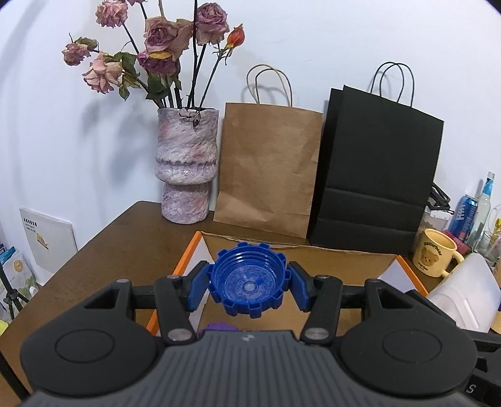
the blue ridged plastic cap at (249, 279) width, estimated ... 4.8 centimetres
distance camera to the brown table at (124, 238) ... 40.2 centimetres
distance the blue ridged plastic cap at (249, 279) to the black paper bag at (376, 175) ... 37.4 centimetres
true distance the brown table at (124, 238) to the brown paper bag at (270, 168) ... 31.8 centimetres
